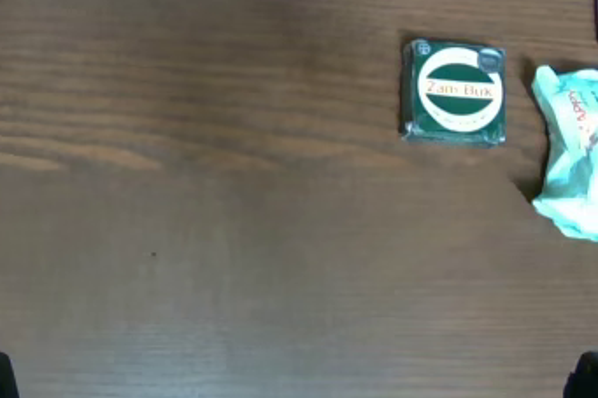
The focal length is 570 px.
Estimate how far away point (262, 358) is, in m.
0.351
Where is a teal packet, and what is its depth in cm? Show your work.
Position in the image: (584, 97)
Endpoints: (582, 71), (582, 239)
Apparent size = 239 - 71 = 168 px
Actual size ≈ 11.2 cm
Depth = focal length × actual size / apparent size = 570 × 11.2 / 168 = 38.0 cm
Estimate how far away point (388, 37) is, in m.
0.393
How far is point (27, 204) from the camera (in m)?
0.351
